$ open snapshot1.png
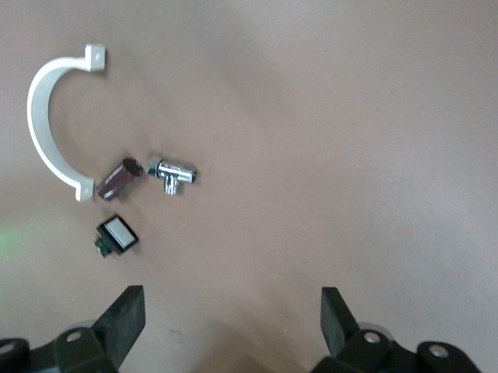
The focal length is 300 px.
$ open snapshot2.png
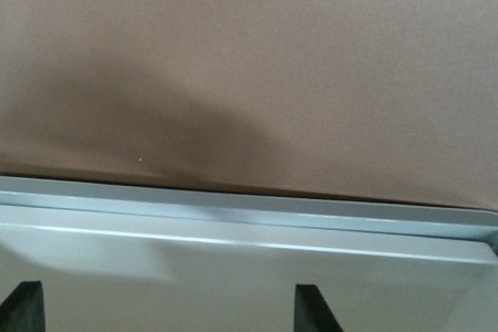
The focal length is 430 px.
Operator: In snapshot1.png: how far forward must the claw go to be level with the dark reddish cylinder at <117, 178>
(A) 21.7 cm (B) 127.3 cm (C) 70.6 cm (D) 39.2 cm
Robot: A
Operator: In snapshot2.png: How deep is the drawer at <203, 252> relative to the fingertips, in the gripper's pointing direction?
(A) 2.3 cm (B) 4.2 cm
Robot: A
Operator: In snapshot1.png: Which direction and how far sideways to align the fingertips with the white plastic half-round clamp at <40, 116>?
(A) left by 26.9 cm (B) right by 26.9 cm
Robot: A
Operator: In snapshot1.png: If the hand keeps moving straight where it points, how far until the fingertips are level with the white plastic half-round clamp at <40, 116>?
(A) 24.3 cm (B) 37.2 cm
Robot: A
